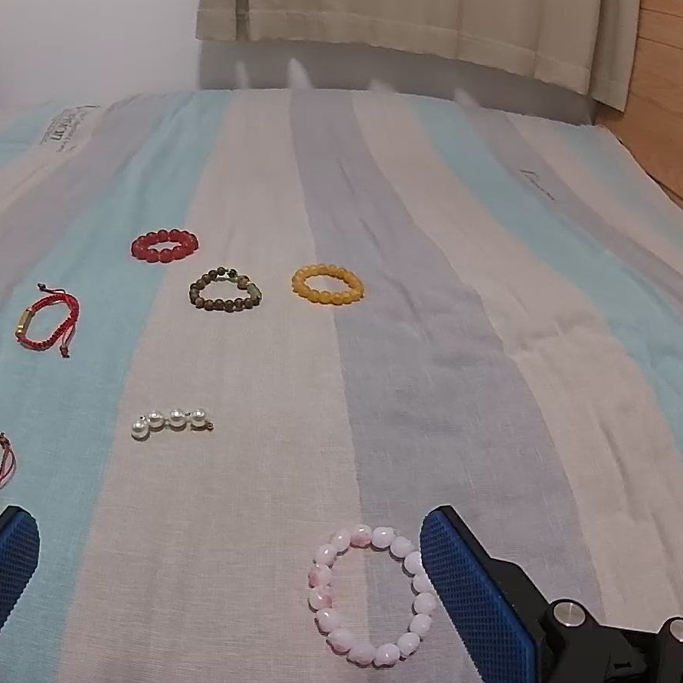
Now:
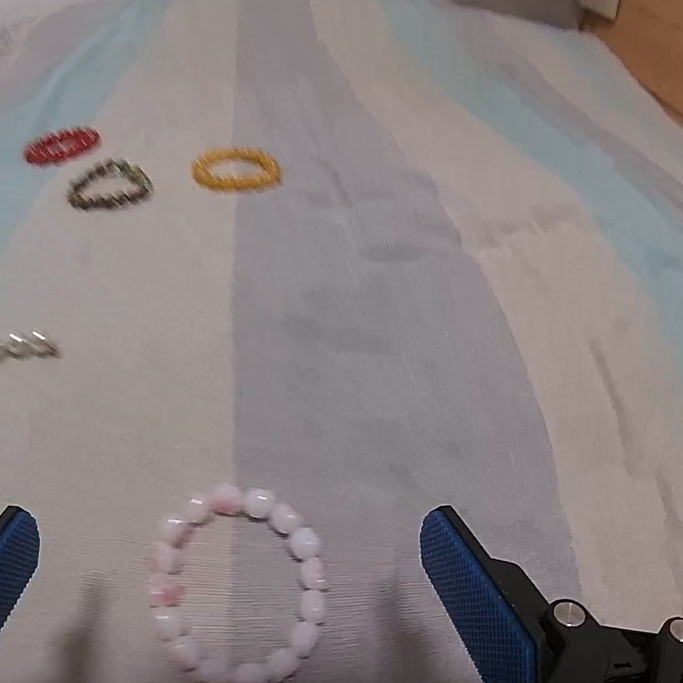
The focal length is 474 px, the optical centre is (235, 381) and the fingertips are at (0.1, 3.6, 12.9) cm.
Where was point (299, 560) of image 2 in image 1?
[411, 575]
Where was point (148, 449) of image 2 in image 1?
[298, 502]
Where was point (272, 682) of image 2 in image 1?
[402, 657]
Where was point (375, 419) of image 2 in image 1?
[453, 482]
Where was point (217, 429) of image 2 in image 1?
[347, 488]
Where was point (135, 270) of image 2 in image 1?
[264, 366]
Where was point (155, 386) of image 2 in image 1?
[297, 456]
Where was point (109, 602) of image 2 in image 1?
[278, 610]
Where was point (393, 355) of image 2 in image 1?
[461, 437]
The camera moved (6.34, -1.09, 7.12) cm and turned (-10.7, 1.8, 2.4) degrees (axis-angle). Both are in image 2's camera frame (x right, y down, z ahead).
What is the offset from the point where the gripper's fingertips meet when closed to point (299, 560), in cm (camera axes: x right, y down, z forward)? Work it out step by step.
Match in image 1: (411, 575)
Lens distortion: too large to triangulate
Estimated depth ≈ 16.2 cm
Right of the camera ≈ 2.3 cm
Down from the camera ≈ 6.5 cm
From the fingertips = (right, down, depth) - fingertips = (2.3, 6.5, 16.2) - (0.1, 3.6, 12.9) = (2.2, 2.9, 3.3) cm
If I closed now, would that point be between the fingertips? no
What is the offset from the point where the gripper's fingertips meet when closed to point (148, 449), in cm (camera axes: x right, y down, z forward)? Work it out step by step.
Match in image 1: (298, 502)
Lens distortion: small
With the camera's turn undone = (298, 502) rotated by (10.7, -1.8, -2.4) degrees = (284, 408)
Parallax in x = 284 - 148 = 136 px
Pixels from centre = 284 - 235 = 49 px
Depth = (focal length * move right - pixels from centre * move ahead) / parallax = (474 * 6.34 - 49 * 7.12) / 136 = (3005.16 - 348.88) / 136 = 2656.28 / 136 = 19.5 cm
Right of the camera = (x - centre x) * depth / focal length = (148 - 235) * 19.5 / 474 = -3.6 cm
Down from the camera = (y - centre y) * depth / focal length = (449 - 381) * 19.5 / 474 = 2.8 cm
From the fingertips = (right, down, depth) - fingertips = (-3.6, 2.8, 19.5) - (0.1, 3.6, 12.9) = (-3.7, -0.8, 6.6) cm
If I closed now, would that point be between the fingertips? no
